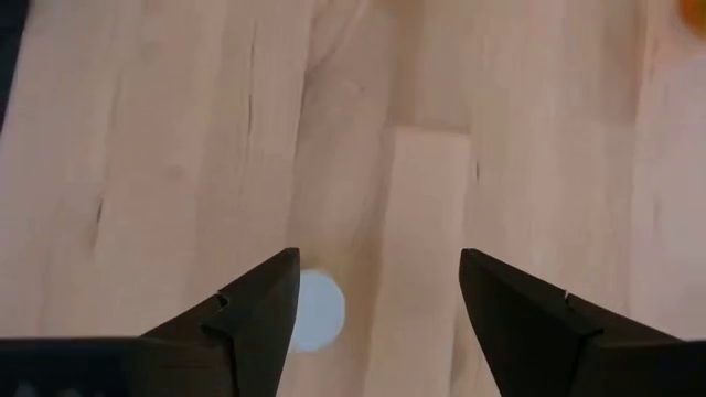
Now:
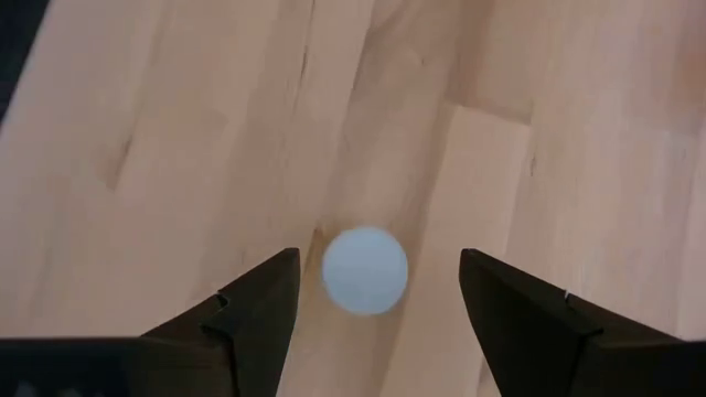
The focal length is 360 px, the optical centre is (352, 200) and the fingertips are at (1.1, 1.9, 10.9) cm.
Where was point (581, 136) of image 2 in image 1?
[520, 138]
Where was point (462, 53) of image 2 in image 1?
[397, 76]
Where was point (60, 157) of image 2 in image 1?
[40, 227]
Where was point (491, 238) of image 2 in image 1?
[446, 243]
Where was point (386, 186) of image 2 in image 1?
[342, 211]
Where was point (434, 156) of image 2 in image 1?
[382, 176]
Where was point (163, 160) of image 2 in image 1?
[134, 217]
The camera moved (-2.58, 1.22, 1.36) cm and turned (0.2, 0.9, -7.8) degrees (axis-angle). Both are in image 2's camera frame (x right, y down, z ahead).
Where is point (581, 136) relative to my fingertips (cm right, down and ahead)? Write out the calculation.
Match in image 1: (520, 138)
Lens distortion: small
Corrected for the turn = (520, 138) rotated by (-0.2, -0.9, 7.8) degrees = (520, 163)
Parallax in x = 520 − 581 = -61 px
Pixels from centre = 520 − 352 = 168 px
Depth = (focal length × move right − pixels from centre × move ahead) / parallax = (360 × (-2.58) − 168 × 1.36) / (-61) = (-928.8 − 228.48) / (-61) = -1157.28 / (-61) = 19.0 cm
Right of the camera ≈ 12.2 cm
Down from the camera ≈ -3.5 cm
Offset = (right, down, depth) − fingertips = (12.2, -3.5, 19.0) − (1.1, 1.9, 10.9) = (11.1, -5.4, 8.1) cm
Between the fingers? no
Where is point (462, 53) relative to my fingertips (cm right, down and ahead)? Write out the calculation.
Match in image 1: (397, 76)
Lens distortion: small
Corrected for the turn = (397, 76) rotated by (-0.2, -0.9, 7.8) degrees = (407, 85)
Parallax in x = 407 − 462 = -55 px
Pixels from centre = 407 − 352 = 55 px
Depth = (focal length × move right − pixels from centre × move ahead) / parallax = (360 × (-2.58) − 55 × 1.36) / (-55) = (-928.8 − 74.8) / (-55) = -1003.6 / (-55) = 18.2 cm
Right of the camera = (x − centre x) × depth / focal length = (462 − 352) × 18.2 / 360 = 5.6 cm
Down from the camera = (y − centre y) × depth / focal length = (53 − 200) × 18.2 / 360 = -7.4 cm
Offset = (right, down, depth) − fingertips = (5.6, -7.4, 18.2) − (1.1, 1.9, 10.9) = (4.5, -9.3, 7.3) cm
Between the fingers? no
